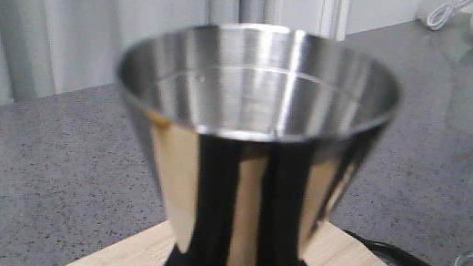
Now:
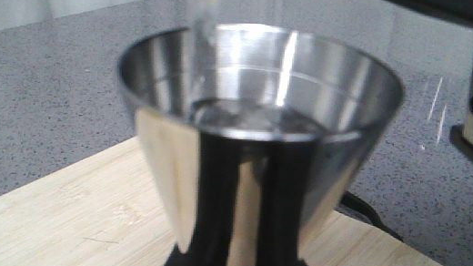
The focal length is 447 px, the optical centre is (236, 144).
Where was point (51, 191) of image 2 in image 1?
[137, 253]
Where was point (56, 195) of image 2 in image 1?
[142, 257]
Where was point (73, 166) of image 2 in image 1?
[156, 227]
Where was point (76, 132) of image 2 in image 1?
[154, 192]
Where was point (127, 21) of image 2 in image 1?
hidden
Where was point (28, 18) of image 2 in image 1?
[104, 79]
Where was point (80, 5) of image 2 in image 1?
hidden
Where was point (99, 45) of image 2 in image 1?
hidden
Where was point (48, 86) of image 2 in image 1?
[125, 144]
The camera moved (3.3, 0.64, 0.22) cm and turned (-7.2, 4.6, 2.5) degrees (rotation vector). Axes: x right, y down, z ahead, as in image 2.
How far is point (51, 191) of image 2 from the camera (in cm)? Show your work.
Same point in image 1: (137, 253)
Lens distortion: small
Without the rotation = (137, 253) rotated by (7.2, -4.6, -2.5) degrees = (105, 202)
Shift in x = 105 - 51 = 54 px
Pixels from centre = 105 - 236 = -131 px
Depth = (focal length * move right - pixels from centre * move ahead) / shift = (447 * 3.3 - (-131) * 0.22) / 54 = (1475.1 - (-28.82)) / 54 = 1503.92 / 54 = 27.9 cm
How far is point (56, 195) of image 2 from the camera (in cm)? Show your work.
Same point in image 1: (142, 257)
Lens distortion: small
Without the rotation = (142, 257) rotated by (7.2, -4.6, -2.5) degrees = (110, 205)
Shift in x = 110 - 56 = 54 px
Pixels from centre = 110 - 236 = -126 px
Depth = (focal length * move right - pixels from centre * move ahead) / shift = (447 * 3.3 - (-126) * 0.22) / 54 = (1475.1 - (-27.72)) / 54 = 1502.82 / 54 = 27.8 cm
